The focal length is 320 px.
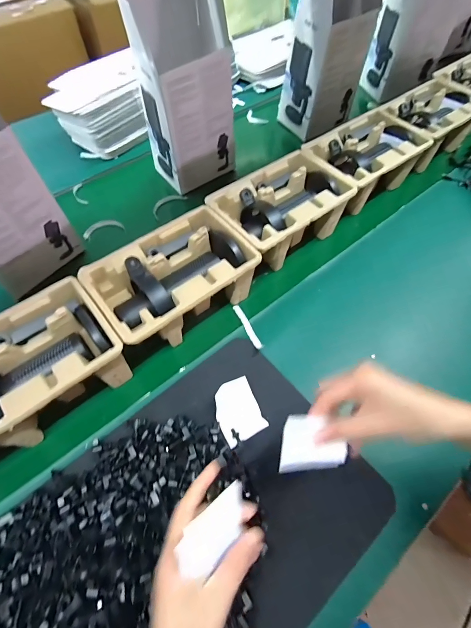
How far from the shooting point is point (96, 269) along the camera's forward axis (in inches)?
17.50

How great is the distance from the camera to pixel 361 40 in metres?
0.689

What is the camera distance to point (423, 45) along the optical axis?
0.820 m

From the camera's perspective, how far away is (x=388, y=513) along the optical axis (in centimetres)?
38.1

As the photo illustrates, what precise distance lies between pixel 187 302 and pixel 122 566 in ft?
0.954

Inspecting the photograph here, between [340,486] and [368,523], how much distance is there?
4.7 cm

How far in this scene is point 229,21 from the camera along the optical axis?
1.006 meters

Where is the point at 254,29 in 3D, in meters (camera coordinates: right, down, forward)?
(0.063, -0.944, 1.046)

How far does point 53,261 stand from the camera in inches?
22.42

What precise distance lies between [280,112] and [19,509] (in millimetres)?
950

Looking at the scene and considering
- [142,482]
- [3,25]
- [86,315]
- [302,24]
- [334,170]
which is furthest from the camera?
[3,25]

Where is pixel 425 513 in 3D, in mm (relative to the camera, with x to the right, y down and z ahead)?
(230, 242, 382)

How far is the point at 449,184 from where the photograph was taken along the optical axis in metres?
0.706

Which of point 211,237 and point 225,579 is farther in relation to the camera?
point 211,237

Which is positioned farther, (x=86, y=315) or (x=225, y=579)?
(x=86, y=315)

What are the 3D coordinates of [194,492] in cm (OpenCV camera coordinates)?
(-3.5, 15.3, 27.1)

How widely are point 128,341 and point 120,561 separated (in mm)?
227

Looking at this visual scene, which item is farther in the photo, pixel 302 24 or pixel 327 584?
pixel 302 24

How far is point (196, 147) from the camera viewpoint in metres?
0.633

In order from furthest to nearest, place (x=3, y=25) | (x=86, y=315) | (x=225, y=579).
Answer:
(x=3, y=25) > (x=86, y=315) > (x=225, y=579)

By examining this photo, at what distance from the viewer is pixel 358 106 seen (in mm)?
987

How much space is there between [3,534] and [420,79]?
1313 mm

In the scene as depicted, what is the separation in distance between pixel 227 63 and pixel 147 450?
0.640m
